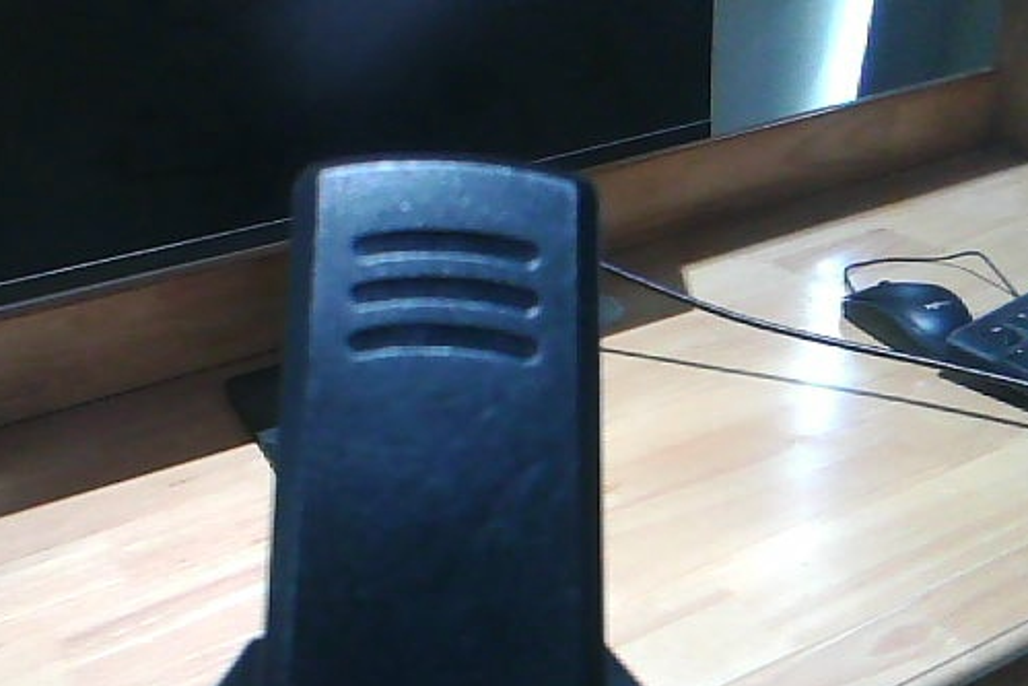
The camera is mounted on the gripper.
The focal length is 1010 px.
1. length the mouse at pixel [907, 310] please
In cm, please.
8.9 cm
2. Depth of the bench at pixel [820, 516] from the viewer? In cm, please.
59.7 cm
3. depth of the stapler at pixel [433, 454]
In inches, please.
3.9 in
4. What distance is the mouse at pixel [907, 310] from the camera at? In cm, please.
75.4 cm
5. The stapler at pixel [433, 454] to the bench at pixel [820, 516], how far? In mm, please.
551 mm
